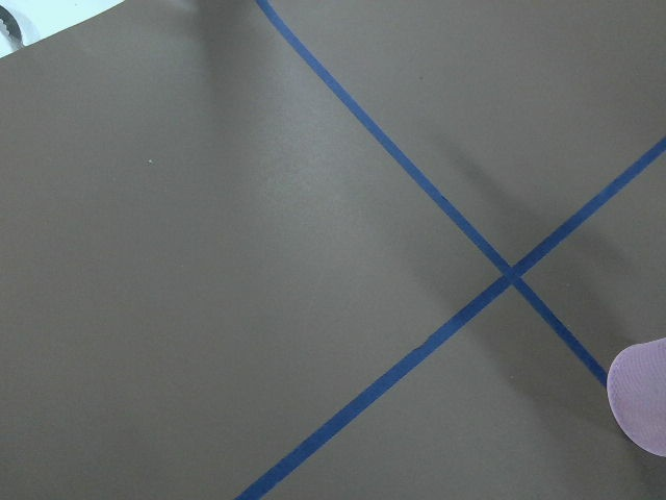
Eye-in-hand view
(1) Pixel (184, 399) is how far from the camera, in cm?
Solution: 32.8
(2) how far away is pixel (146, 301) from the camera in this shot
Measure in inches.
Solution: 13.7
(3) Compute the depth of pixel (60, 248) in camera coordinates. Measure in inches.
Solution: 13.9
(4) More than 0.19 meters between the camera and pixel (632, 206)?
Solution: yep
